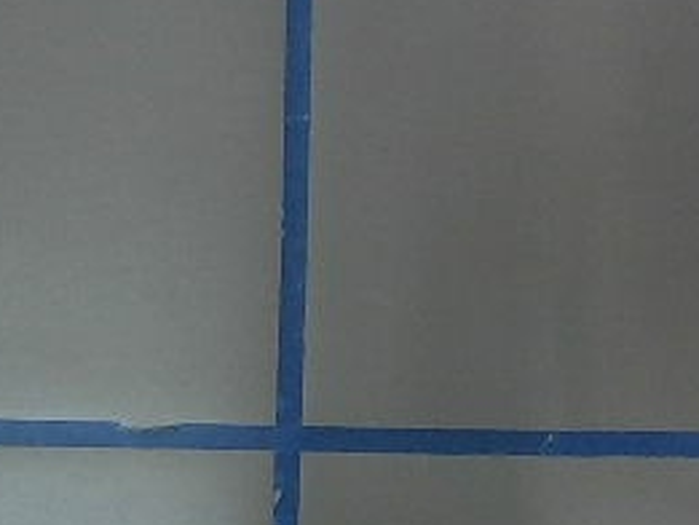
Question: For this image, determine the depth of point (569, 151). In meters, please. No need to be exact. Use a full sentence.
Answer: From the lens, point (569, 151) is about 0.48 meters away.

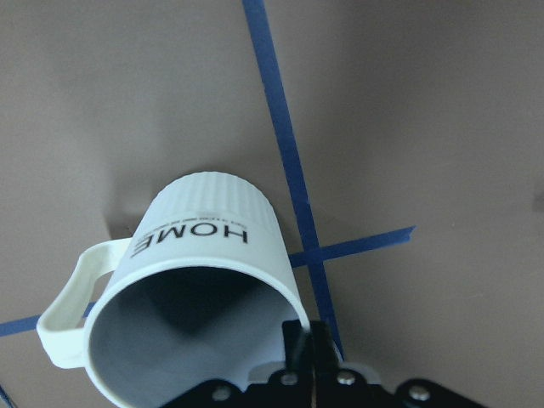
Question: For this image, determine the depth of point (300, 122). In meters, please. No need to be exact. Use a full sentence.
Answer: From the lens, point (300, 122) is about 0.21 meters away.

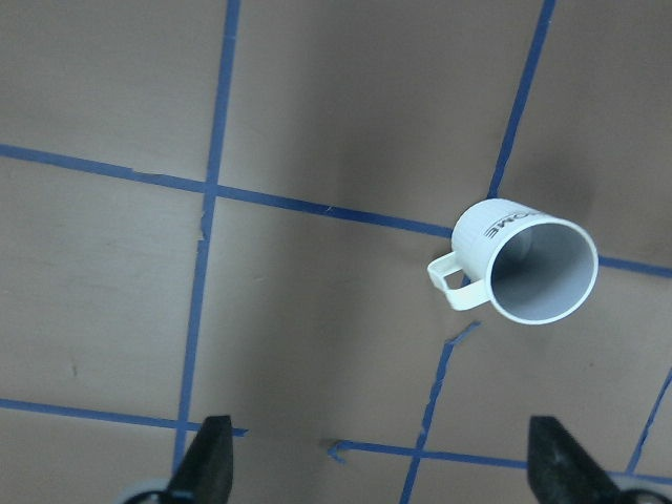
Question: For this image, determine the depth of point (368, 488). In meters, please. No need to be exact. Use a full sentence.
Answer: From the lens, point (368, 488) is about 0.52 meters away.

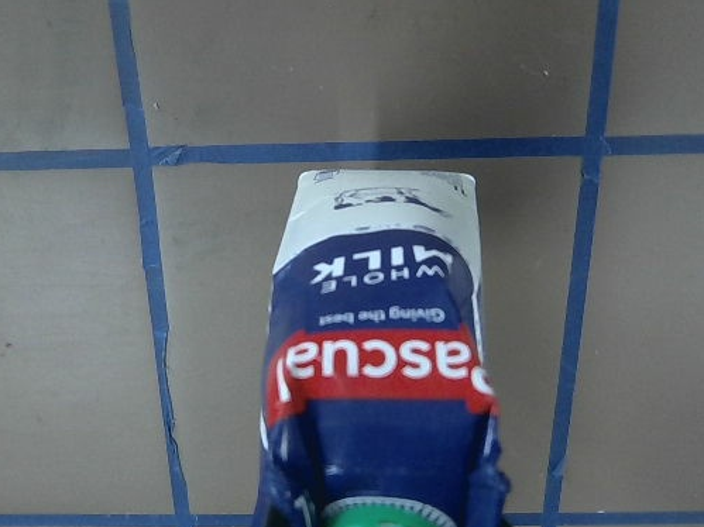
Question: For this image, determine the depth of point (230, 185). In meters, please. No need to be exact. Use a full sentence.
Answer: From the lens, point (230, 185) is about 0.35 meters away.

